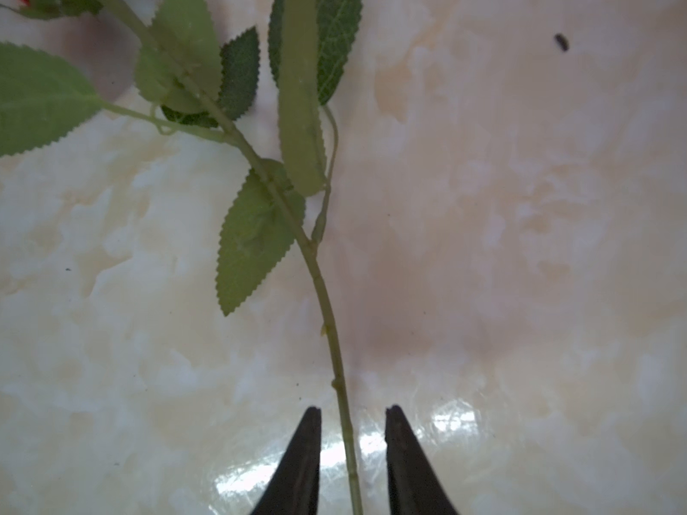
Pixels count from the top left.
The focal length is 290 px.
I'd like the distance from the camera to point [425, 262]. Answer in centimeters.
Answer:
11.4cm
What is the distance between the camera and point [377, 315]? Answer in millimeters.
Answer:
117mm
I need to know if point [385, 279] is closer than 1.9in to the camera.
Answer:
No
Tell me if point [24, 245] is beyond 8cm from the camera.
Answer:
Yes
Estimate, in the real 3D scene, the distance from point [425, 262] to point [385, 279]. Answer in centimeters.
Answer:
1.7cm
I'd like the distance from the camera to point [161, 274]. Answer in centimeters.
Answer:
12.2cm
